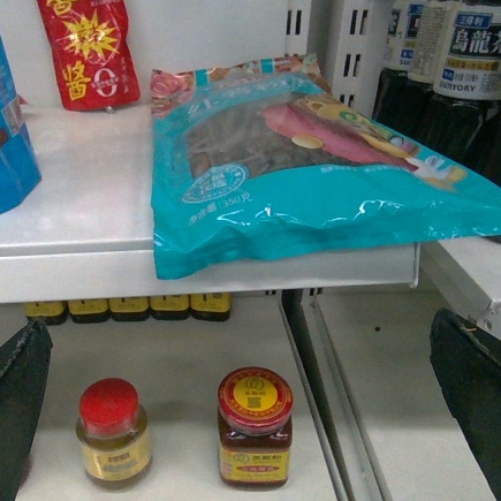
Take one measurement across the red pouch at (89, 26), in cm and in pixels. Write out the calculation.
Physical span ≈ 9.1 cm
Opposite edges: (49, 37), (127, 17)
Span in the image = sqrt((127 - 49)^2 + (37 - 17)^2) = 81 px
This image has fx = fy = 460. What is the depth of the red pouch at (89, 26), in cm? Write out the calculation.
Distance = focal length * physical span / span in the image = 460 * 9.1 / 81 = 51.7 cm
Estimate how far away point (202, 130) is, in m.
0.390
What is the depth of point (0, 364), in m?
0.082
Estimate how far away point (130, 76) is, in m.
0.542
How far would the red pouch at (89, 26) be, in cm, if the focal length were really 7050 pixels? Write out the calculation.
Distance = focal length * physical span / span in the image = 7050 * 9.1 / 81 = 792.0 cm
